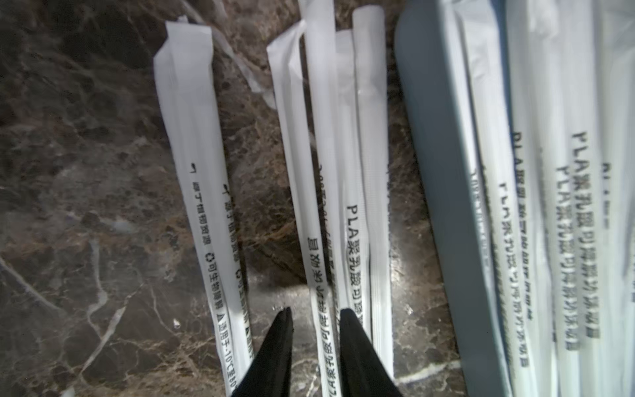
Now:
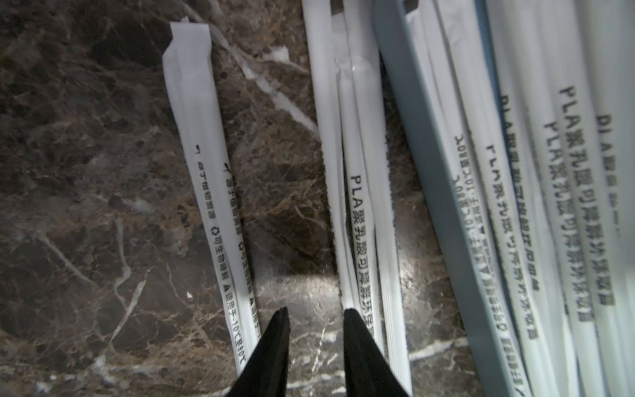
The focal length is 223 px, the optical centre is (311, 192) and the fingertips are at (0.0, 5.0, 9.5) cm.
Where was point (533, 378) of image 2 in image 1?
out of view
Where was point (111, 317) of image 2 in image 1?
[82, 347]
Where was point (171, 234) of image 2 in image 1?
[158, 257]
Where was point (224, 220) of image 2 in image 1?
[221, 246]
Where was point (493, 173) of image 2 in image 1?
[503, 211]
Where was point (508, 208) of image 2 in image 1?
[514, 245]
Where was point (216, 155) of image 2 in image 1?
[214, 174]
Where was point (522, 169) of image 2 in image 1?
[527, 205]
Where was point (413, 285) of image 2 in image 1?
[413, 311]
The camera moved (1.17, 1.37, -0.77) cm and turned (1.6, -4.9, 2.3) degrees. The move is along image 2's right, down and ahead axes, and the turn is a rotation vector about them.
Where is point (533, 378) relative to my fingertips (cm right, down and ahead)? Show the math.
Same point in image 1: out of view, so can't triangulate
Estimated depth ≈ 11.0 cm
Right of the camera ≈ 11.0 cm
Down from the camera ≈ 8.6 cm
Offset = (right, down, depth) - fingertips = (11.0, 8.6, 11.0) - (0.0, 5.0, 9.5) = (11.0, 3.6, 1.5) cm
If I closed now, would that point be between the fingertips? no
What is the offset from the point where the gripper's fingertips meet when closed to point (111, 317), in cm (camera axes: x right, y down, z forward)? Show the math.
Same point in image 1: (82, 347)
Lens distortion: small
With the camera's turn undone = (82, 347) rotated by (-1.6, 4.9, -2.3) degrees = (120, 352)
Shift in y = 352 - 317 = 35 px
Pixels from centre = 352 - 192 = 160 px
Depth = (focal length · move down - pixels from centre · move ahead) / shift = (223 · 1.37 - 160 · (-0.77)) / 35 = (305.51 - (-123.2)) / 35 = 428.71 / 35 = 12.2 cm
Right of the camera ≈ -11.0 cm
Down from the camera ≈ 6.4 cm
Offset = (right, down, depth) - fingertips = (-11.0, 6.4, 12.2) - (0.0, 5.0, 9.5) = (-11.0, 1.4, 2.7) cm
If I closed now, would that point be between the fingertips? no
